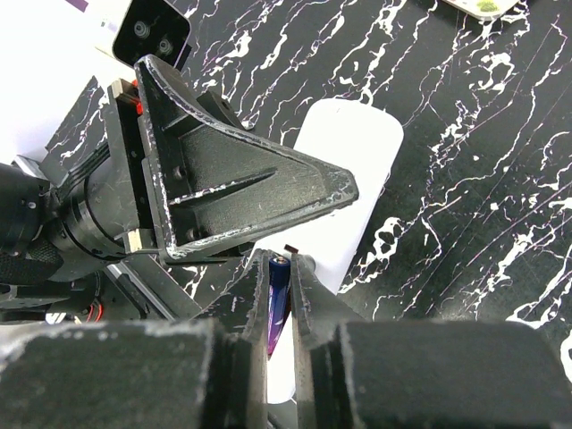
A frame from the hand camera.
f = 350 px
- greater camera distance (the surface at column 517, row 148, the surface at column 290, row 26): the surface at column 290, row 26
- the surface at column 402, row 176 vs the surface at column 54, row 283 depth delta: 110 millimeters
- camera-to-surface at column 44, row 141 distance: 602 millimeters
- camera depth of the surface at column 39, row 187: 190 millimeters
- distance between the surface at column 517, row 148 and the surface at column 551, row 197: 52 millimeters
- measured depth of the surface at column 551, row 197: 295 millimeters
- the surface at column 54, row 283–the surface at column 402, row 176 distance: 306 millimeters
